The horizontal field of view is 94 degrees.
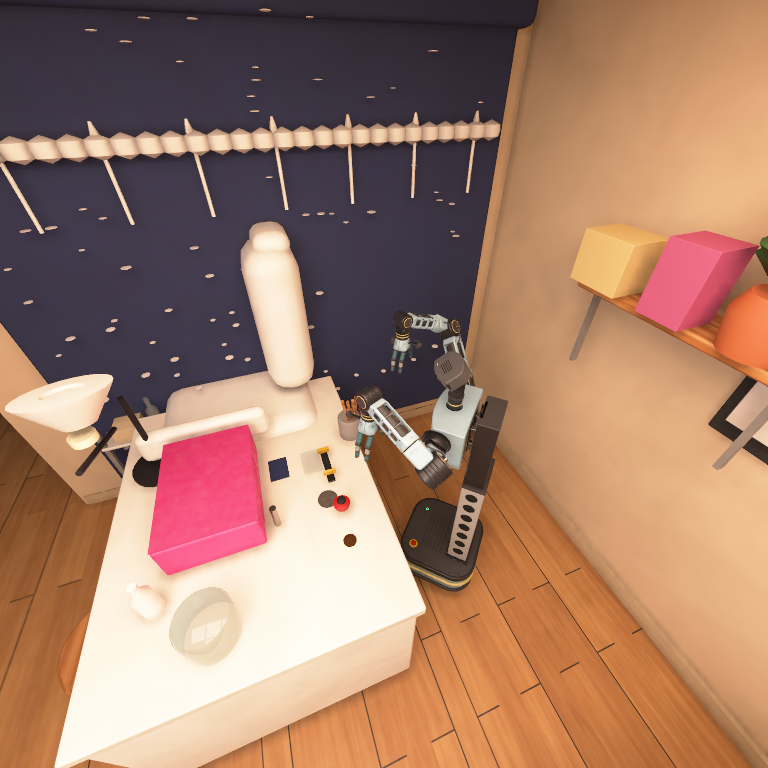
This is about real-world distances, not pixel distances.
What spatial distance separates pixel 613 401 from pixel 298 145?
193.4 cm

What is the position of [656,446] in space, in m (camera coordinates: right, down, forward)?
(1.268, 0.291, 1.665)

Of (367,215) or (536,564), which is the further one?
(536,564)

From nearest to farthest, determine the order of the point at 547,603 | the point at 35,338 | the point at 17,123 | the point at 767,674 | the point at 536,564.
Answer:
the point at 17,123, the point at 767,674, the point at 35,338, the point at 547,603, the point at 536,564

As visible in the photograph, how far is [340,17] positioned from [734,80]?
140.2cm

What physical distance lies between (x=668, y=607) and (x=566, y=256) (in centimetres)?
186.2

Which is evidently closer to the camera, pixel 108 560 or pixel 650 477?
pixel 108 560

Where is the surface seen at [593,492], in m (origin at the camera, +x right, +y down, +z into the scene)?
(1.229, 0.637, 2.099)

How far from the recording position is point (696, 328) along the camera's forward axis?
46.85 inches

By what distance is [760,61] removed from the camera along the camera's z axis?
107.6 centimetres

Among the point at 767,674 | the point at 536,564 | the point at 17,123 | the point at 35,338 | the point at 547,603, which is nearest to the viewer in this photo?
the point at 17,123

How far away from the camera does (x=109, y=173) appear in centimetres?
142.1

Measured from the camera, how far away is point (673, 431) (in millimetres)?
1574

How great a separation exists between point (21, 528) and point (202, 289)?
2.187 meters

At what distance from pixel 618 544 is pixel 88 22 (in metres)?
3.257

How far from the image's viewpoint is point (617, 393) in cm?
179.7

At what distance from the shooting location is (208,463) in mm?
1573

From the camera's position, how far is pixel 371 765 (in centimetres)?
156.3

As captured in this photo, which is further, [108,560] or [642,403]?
[642,403]

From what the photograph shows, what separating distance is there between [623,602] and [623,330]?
1.556m

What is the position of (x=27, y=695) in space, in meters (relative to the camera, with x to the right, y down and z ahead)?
(-1.747, 1.526, 1.753)

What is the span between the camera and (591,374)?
1.921 meters

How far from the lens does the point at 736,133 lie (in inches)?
45.75
